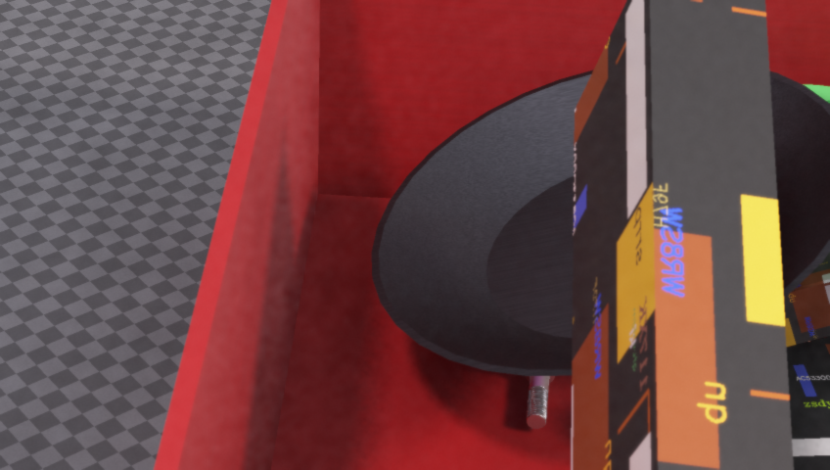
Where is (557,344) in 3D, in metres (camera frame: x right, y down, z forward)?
(0.051, 0.039, 0.613)

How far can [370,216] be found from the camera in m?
0.789

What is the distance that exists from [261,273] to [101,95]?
32.9 cm

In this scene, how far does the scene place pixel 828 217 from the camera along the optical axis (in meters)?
0.602

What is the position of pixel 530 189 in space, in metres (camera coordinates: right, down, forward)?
(0.047, -0.018, 0.694)

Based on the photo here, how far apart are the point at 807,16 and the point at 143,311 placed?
31.1 cm

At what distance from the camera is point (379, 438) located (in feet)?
2.188

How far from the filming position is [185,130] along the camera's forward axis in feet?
2.782

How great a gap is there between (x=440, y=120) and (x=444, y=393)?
14.4 centimetres

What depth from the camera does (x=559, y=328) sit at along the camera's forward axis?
0.624 metres

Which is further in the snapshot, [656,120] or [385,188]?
[385,188]

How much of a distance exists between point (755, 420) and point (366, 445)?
0.235 m

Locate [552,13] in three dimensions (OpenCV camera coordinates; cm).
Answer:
(5.9, -9.6, 74.2)

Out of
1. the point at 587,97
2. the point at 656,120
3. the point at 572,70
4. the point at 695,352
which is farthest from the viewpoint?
the point at 572,70

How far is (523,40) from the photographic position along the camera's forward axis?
29.53 inches

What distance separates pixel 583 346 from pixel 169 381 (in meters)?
0.215

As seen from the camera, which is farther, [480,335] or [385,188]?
[385,188]

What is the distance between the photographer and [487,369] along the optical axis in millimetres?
587

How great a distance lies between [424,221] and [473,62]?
0.109 m

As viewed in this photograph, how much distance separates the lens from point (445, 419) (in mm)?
677

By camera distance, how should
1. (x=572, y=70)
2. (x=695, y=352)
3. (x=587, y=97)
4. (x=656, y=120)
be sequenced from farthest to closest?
(x=572, y=70), (x=587, y=97), (x=656, y=120), (x=695, y=352)

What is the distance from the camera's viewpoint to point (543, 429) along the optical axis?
0.675m
